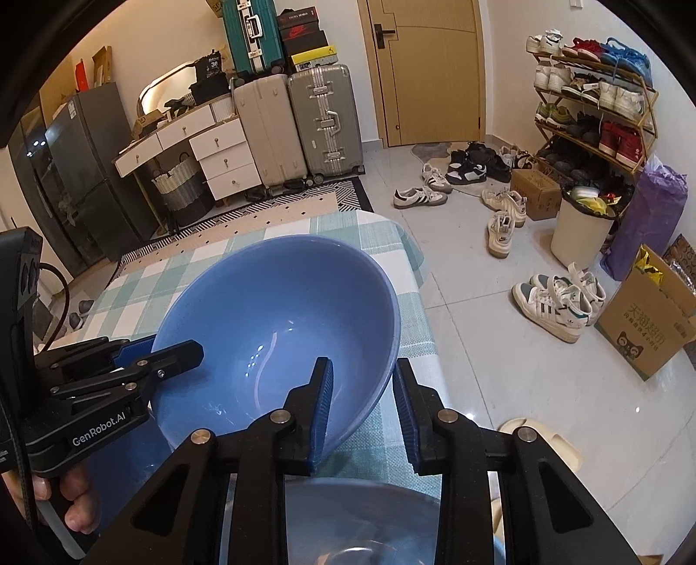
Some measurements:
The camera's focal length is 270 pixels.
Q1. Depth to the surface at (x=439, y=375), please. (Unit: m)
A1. 0.24

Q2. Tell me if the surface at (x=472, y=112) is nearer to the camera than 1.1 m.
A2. no

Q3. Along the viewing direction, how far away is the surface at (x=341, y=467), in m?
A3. 0.19

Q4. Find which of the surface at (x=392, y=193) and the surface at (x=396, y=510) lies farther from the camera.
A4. surface at (x=392, y=193)

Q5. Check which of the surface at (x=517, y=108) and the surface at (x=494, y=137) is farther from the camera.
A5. surface at (x=494, y=137)

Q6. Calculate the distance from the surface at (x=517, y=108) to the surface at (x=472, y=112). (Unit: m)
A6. 0.55

